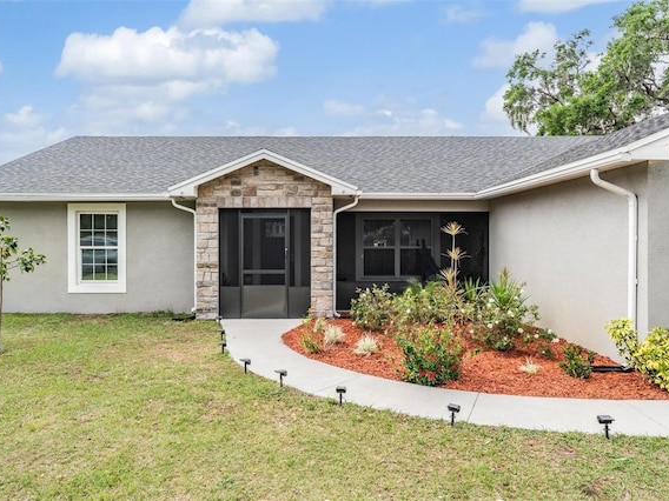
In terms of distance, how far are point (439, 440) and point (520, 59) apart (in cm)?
2946

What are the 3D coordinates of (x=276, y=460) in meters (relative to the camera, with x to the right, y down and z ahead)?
(-0.49, 1.76, 3.92)

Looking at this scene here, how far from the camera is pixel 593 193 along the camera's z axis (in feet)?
24.2

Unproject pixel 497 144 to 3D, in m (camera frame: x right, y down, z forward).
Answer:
(5.25, -3.44, 15.25)

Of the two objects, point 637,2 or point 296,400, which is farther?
point 637,2

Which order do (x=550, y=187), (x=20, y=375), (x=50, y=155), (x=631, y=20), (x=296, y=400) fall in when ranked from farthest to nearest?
1. (x=631, y=20)
2. (x=50, y=155)
3. (x=550, y=187)
4. (x=20, y=375)
5. (x=296, y=400)

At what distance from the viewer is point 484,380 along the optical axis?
6.08 metres

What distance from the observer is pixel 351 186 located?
10.2m

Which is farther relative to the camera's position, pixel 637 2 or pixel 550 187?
pixel 637 2

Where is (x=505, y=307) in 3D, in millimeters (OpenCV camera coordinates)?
(2828, 943, 7817)

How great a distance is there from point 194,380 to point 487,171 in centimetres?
963

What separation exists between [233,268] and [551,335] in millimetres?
6560

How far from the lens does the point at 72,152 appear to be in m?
13.6

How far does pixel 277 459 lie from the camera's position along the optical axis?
3.94 meters

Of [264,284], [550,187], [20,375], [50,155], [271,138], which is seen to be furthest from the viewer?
[271,138]

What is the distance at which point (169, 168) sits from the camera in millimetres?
12599

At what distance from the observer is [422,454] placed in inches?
158

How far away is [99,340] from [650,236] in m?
8.80

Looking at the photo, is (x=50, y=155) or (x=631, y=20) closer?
(x=50, y=155)

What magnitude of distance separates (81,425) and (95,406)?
52cm

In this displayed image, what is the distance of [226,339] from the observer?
8.41 m

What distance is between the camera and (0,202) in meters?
10.9

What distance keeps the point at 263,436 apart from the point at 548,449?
8.28ft
